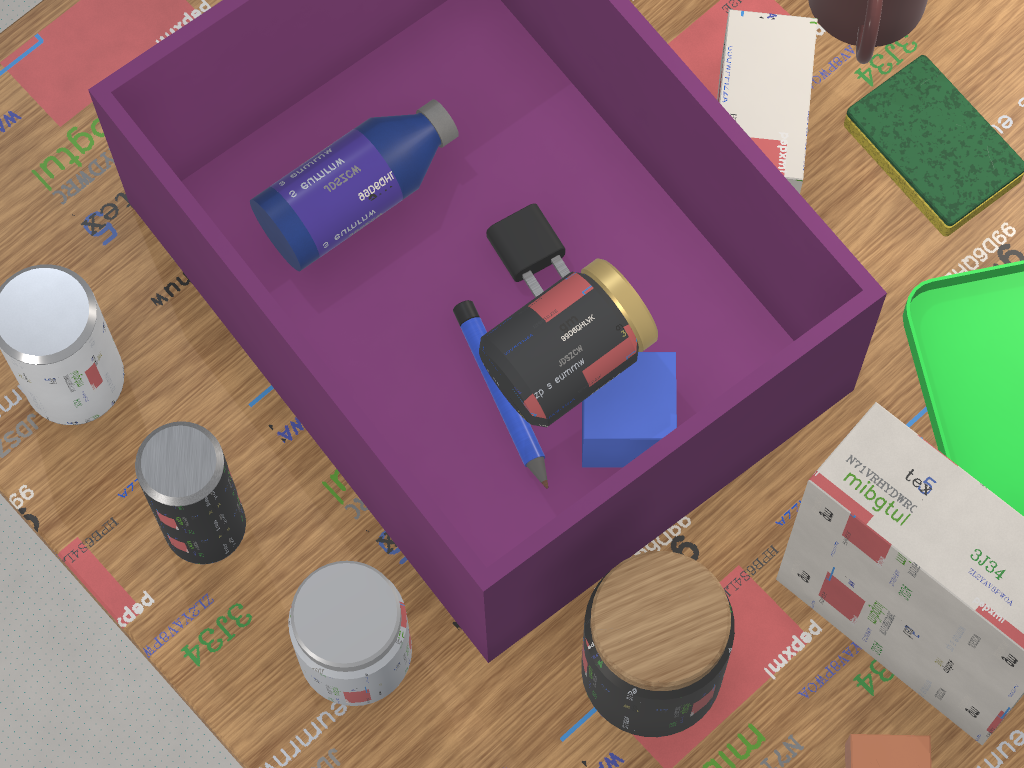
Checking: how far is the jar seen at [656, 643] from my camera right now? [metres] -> around 1.5m
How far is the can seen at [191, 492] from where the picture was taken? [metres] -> around 1.5m
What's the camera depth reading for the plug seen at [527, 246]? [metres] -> around 1.7m
